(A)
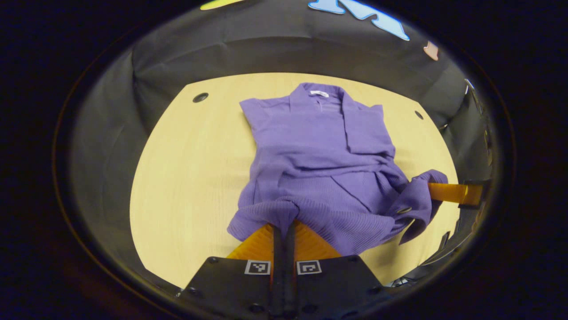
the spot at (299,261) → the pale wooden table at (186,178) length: 291mm
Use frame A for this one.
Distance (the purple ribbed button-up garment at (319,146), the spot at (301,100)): 167mm
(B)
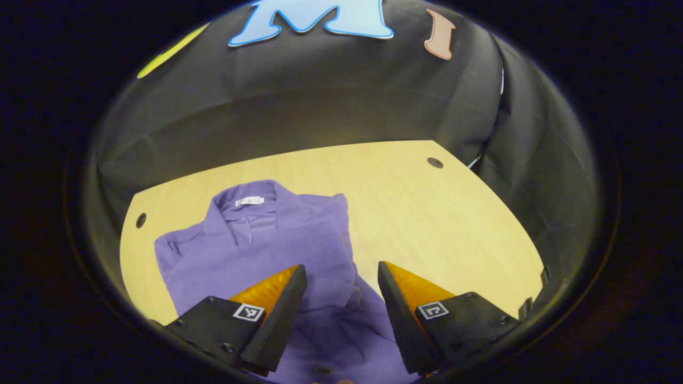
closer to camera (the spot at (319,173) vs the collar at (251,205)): the collar at (251,205)
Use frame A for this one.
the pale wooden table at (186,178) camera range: 255mm
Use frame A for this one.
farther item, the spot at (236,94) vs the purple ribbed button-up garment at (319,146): the spot at (236,94)
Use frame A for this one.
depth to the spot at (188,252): 179mm
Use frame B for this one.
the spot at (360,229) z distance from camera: 269mm
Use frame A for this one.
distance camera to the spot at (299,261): 69mm
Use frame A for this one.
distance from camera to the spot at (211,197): 237mm
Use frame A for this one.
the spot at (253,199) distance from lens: 215mm
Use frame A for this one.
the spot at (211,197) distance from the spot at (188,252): 149mm
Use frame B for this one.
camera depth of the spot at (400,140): 516mm
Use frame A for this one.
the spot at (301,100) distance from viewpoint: 327mm
